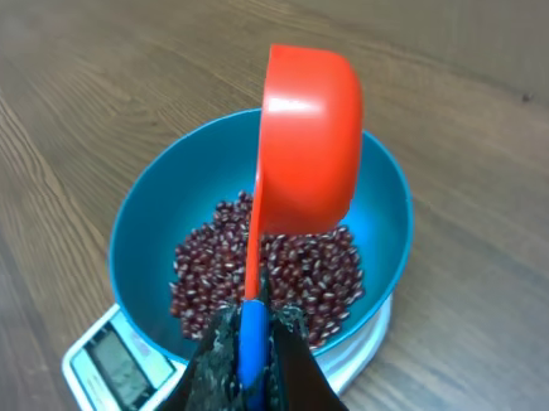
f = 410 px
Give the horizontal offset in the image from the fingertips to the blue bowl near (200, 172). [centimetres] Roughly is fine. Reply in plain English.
To be in line with the blue bowl near (200, 172), the fingertips should slide 5cm to the left.
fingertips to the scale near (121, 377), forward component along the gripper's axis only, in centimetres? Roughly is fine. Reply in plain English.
The gripper's remaining advance to be level with the scale near (121, 377) is 12cm.
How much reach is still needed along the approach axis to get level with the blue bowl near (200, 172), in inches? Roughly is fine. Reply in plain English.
Projected onto the approach axis, the distance from the fingertips to the blue bowl near (200, 172) comes to 8in.
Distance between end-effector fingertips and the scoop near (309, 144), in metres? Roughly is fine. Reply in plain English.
The Euclidean distance from the gripper fingertips to the scoop near (309, 144) is 0.05m.
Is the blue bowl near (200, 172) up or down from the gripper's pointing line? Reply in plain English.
In the gripper's own frame, the vertical direction toward the blue bowl near (200, 172) is down.
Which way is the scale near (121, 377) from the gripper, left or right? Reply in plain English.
Compared with the jaws, the scale near (121, 377) is off to the left.
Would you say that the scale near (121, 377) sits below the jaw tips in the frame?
Yes.
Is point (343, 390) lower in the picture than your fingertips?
Yes.
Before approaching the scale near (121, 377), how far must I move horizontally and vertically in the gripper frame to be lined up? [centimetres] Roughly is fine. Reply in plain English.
In gripper coordinates, pointing the fingers straight at the scale near (121, 377) calls for a shift of 10cm to the left and 16cm down.
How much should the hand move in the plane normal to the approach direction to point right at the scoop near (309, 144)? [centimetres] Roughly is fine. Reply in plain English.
The sideways and vertical offset from the gripper's axis to the scoop near (309, 144) is 1cm to the right and 4cm up.
